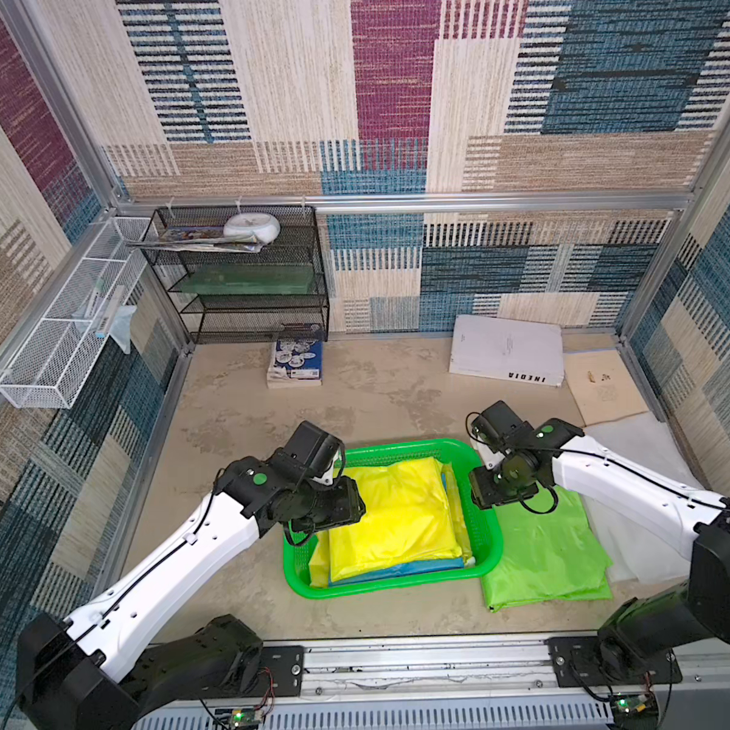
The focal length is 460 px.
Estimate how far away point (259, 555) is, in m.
0.87
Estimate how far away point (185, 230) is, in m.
0.96
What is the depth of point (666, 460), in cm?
96.1
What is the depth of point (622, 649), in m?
0.65
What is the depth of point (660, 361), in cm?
112.9
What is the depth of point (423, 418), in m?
1.07
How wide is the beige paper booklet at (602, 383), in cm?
16.4
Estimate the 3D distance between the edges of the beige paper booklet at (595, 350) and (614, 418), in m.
0.19
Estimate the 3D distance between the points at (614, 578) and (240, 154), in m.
1.05
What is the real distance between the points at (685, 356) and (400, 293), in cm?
67.1
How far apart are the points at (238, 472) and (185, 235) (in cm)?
62.1
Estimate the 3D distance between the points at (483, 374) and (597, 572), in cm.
49.2
